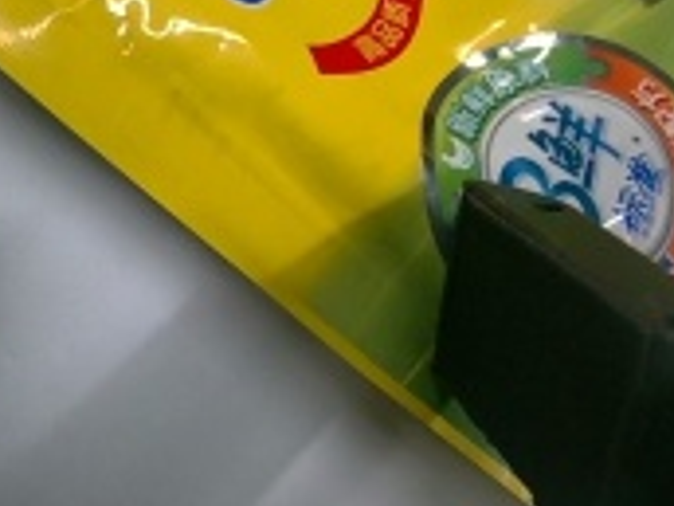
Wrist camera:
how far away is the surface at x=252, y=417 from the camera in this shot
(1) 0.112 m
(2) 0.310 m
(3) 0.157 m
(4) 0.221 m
1
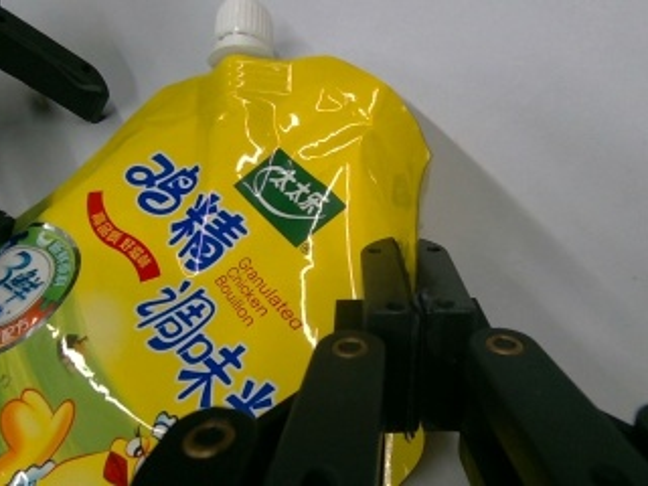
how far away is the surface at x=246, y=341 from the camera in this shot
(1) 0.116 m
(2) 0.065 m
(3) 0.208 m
1
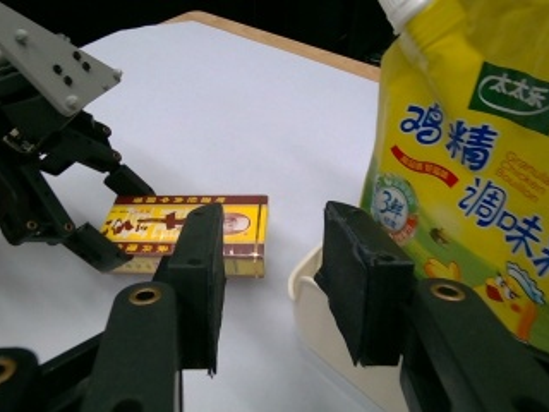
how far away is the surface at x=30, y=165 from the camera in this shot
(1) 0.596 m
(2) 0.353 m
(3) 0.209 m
3
